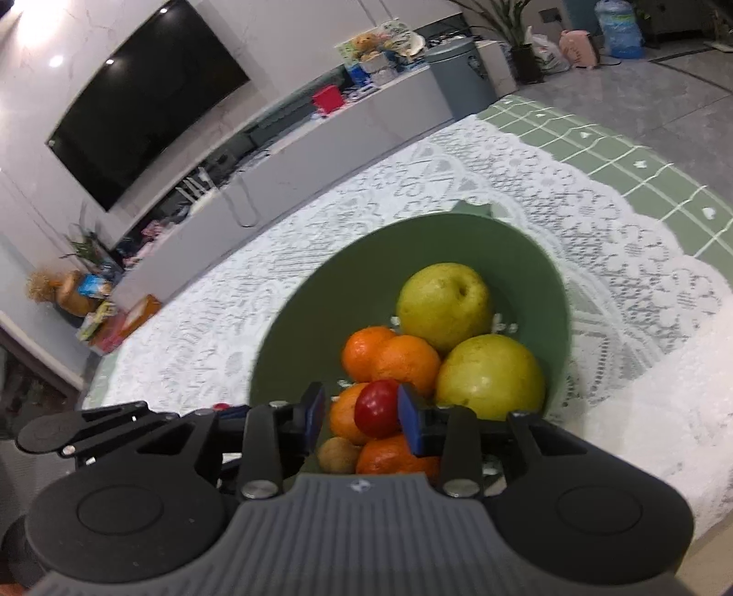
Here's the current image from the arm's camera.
the red fruit @ (378,408) z distance from camera ... 0.15 meters
distance from camera to the spot at (567,460) ... 0.06 meters
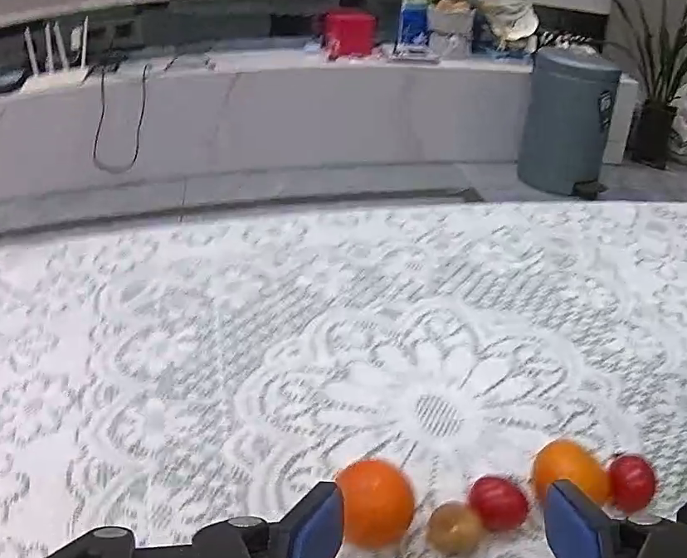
the spot at (184,201) z distance from camera ... 1.64 meters
distance from camera to the spot at (294,462) ... 0.34 meters
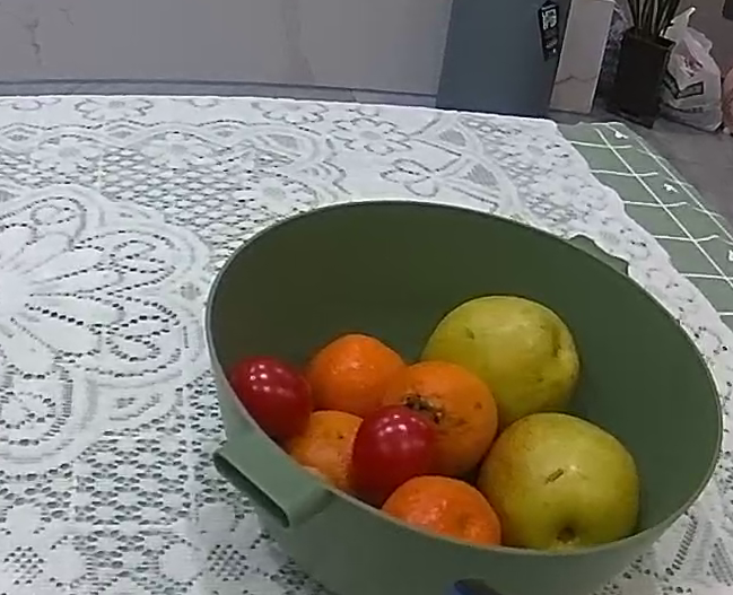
the bowl @ (681,348) z distance from camera ... 0.33 meters
distance from camera to the spot at (682,142) ... 2.08 meters
